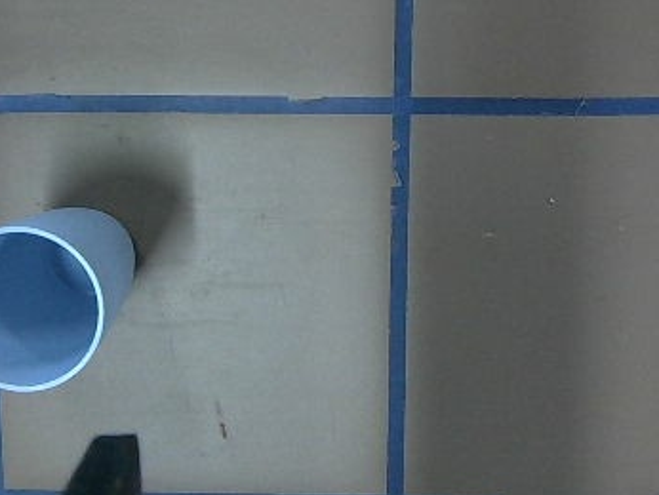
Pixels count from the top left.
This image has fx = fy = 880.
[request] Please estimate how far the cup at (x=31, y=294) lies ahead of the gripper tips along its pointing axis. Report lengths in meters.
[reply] Approximately 0.324 m
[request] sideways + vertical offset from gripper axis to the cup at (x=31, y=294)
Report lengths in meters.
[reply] 0.184 m to the left / 0.065 m down
